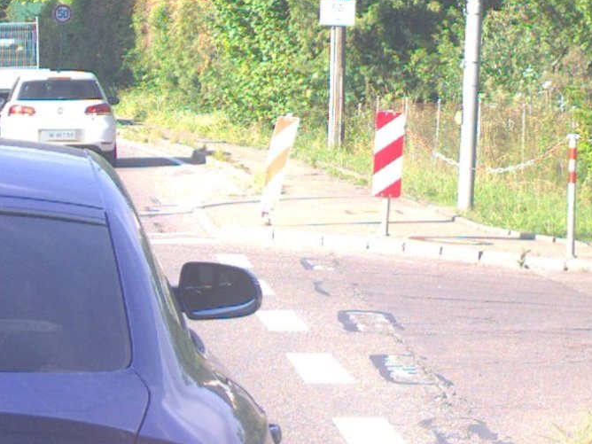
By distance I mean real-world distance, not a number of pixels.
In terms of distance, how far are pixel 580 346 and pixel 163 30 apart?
201 feet

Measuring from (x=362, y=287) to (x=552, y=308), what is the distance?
184 cm

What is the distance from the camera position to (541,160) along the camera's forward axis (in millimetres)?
41017

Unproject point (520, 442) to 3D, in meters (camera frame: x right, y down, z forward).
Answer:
(0.95, 0.93, 12.96)

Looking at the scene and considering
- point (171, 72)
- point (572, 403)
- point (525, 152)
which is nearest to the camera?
point (572, 403)

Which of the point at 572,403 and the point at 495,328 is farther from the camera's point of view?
the point at 495,328

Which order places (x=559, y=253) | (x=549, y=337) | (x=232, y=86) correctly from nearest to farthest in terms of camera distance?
(x=549, y=337) < (x=559, y=253) < (x=232, y=86)

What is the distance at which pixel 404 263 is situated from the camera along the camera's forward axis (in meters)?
25.3

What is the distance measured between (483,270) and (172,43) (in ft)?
173

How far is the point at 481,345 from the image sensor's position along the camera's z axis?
1775 centimetres

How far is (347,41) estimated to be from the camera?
179ft

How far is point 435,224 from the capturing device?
29.2 m

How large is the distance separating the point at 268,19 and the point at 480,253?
3285cm

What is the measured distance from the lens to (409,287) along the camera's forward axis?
21.9m

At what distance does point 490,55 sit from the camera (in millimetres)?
45101

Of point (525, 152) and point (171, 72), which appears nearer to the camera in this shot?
point (525, 152)

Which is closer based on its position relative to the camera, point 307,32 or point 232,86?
point 307,32

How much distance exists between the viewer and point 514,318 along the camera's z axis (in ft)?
65.3

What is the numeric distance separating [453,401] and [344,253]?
11653mm

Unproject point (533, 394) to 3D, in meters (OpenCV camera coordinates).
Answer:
(1.16, 0.84, 14.94)

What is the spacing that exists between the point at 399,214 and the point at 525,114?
1122 cm

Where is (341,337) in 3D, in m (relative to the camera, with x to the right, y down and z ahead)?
(0.27, 0.67, 17.84)

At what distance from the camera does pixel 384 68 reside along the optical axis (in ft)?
177
